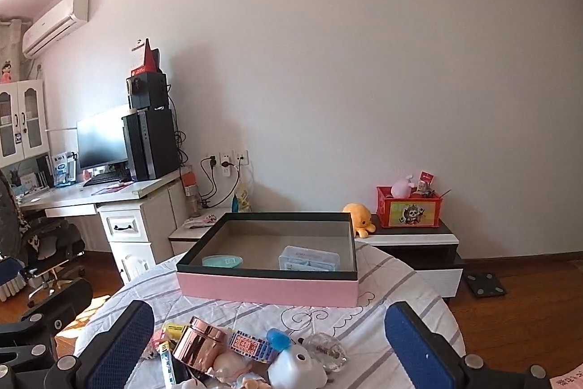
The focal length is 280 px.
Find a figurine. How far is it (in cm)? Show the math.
Location: (363, 224)
Opposite edges: (351, 203), (368, 234)
Span in the image = √((368 − 351)² + (234 − 203)²) = 35 px
True span ≈ 17.0 cm
Distance from the camera = focal length × true span / span in the image = 280 × 17.0 / 35 = 136.0 cm
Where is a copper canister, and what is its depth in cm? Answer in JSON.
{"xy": [201, 342], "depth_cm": 27.5}
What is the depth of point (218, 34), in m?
1.32
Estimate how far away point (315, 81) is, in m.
1.34
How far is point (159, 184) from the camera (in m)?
1.33
